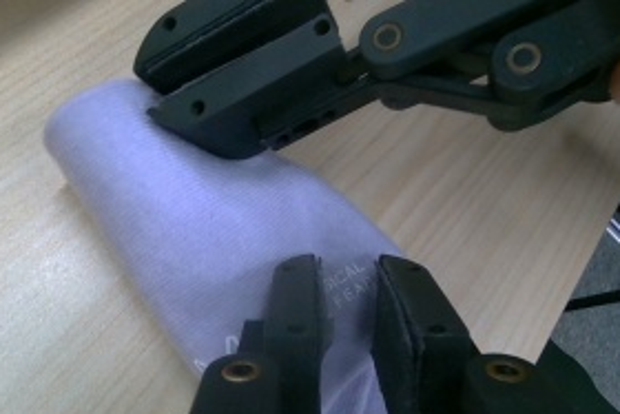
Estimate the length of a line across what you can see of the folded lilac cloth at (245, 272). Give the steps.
Actual size ≈ 4.4 cm
Endpoints: (178, 344), (327, 186)
Size in the image = sqrt((327 - 178)^2 + (344 - 186)^2) = 217 px
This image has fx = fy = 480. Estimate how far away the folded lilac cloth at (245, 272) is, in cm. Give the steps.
Depth = focal length * actual size / size in the image = 480 * 4.4 / 217 = 9.7 cm
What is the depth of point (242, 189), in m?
0.09
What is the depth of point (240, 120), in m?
0.09
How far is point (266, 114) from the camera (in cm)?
9.4
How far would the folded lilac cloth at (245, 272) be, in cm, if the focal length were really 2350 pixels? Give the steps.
Depth = focal length * actual size / size in the image = 2350 * 4.4 / 217 = 47.6 cm
